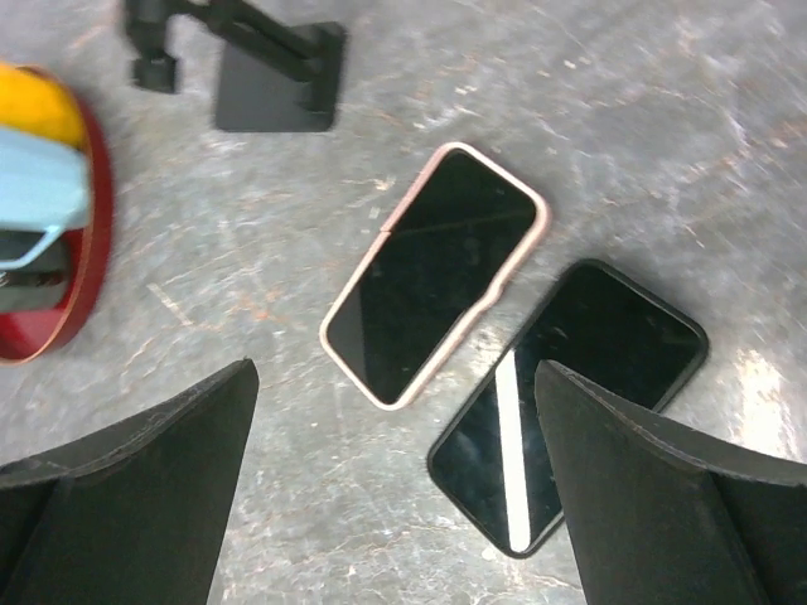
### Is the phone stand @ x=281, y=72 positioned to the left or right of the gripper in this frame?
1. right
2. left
2

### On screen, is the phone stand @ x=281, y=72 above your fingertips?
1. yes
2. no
1

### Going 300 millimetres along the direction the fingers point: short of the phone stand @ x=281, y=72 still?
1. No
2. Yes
1

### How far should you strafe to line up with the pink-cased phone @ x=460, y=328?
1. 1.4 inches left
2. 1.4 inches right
2

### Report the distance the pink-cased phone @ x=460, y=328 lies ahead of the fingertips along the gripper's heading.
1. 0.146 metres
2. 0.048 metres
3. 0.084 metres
3

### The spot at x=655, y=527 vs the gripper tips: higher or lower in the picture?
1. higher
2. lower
2

